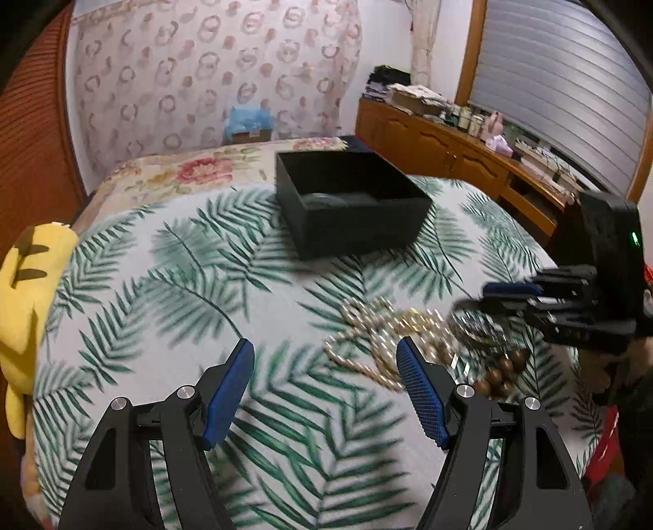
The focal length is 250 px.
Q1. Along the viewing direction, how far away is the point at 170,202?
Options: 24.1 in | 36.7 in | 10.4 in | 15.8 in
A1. 10.4 in

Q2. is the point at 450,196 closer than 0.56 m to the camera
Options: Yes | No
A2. Yes

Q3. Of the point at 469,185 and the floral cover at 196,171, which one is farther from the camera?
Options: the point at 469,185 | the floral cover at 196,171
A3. the floral cover at 196,171

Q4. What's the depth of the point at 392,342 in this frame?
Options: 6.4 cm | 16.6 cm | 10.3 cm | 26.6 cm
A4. 16.6 cm

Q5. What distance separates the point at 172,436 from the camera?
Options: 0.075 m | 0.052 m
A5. 0.052 m

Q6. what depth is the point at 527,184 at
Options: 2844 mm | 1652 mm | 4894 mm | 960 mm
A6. 960 mm

